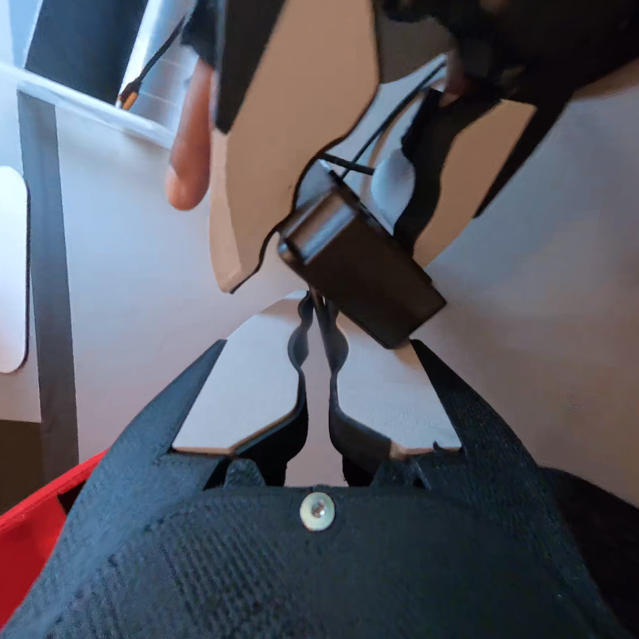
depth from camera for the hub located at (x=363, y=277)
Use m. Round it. 0.07
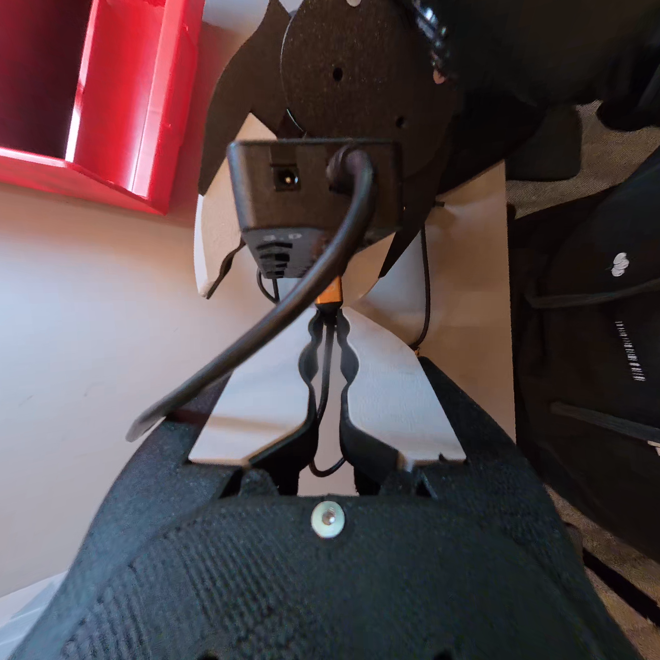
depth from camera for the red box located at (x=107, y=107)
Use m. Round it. 0.25
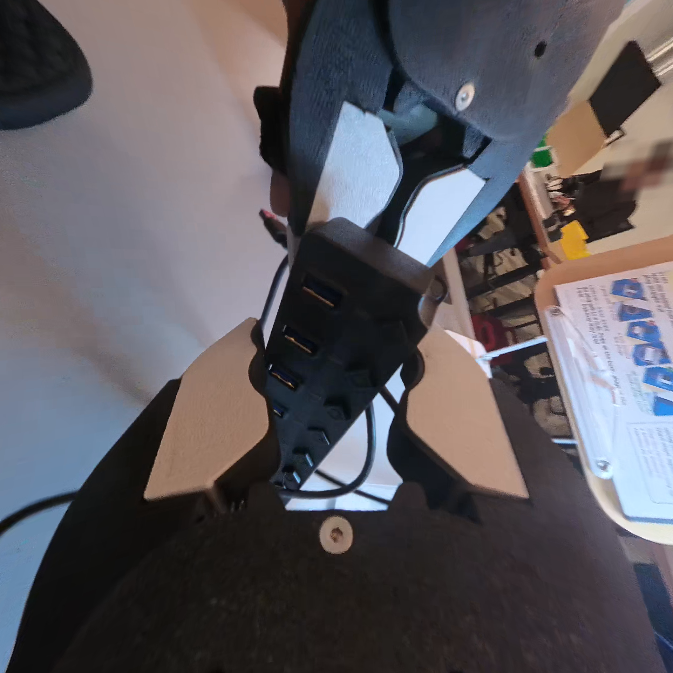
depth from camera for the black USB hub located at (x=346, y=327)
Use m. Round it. 0.09
